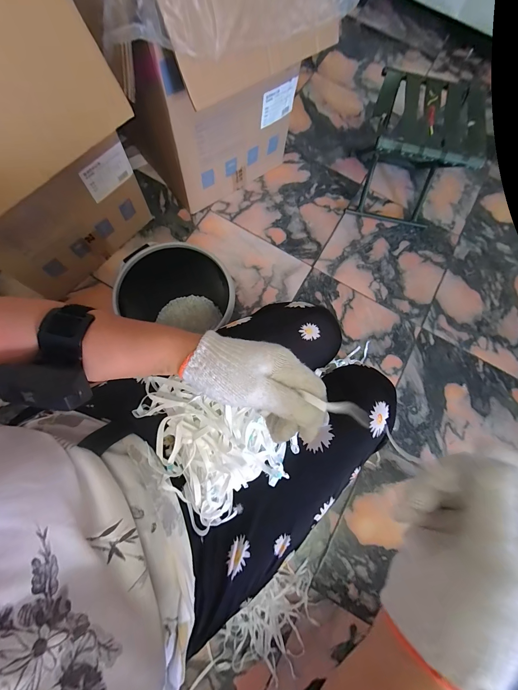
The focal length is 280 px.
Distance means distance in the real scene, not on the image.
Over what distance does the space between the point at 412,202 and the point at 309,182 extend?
363mm

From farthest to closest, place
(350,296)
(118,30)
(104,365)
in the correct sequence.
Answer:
1. (350,296)
2. (118,30)
3. (104,365)

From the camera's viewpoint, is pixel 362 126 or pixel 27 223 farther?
pixel 362 126

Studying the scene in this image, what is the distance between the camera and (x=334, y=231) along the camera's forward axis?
924mm

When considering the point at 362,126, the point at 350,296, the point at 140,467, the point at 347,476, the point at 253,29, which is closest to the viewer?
the point at 140,467

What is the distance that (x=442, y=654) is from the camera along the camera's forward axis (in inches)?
6.20

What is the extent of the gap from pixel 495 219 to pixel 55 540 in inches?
53.48

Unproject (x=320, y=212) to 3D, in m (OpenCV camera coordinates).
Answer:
(0.211, -0.455, 0.949)

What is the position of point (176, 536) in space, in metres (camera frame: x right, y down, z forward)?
(-0.088, 0.206, 0.298)

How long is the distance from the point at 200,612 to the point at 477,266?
114.6 cm

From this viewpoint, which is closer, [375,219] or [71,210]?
[71,210]

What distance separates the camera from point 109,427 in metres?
0.354

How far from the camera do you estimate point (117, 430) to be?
1.157 feet

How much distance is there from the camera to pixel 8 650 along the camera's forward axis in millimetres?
161

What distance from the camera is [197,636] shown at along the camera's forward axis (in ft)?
1.073

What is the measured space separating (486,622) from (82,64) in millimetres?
778

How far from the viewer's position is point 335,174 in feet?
3.217

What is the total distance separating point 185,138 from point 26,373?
0.701 metres

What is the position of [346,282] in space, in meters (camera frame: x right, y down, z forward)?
(0.280, -0.201, 0.885)

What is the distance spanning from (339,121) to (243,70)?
65.0 centimetres

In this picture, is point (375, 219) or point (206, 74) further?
point (375, 219)

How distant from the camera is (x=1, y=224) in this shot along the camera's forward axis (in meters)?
0.548

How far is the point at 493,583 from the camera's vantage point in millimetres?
150
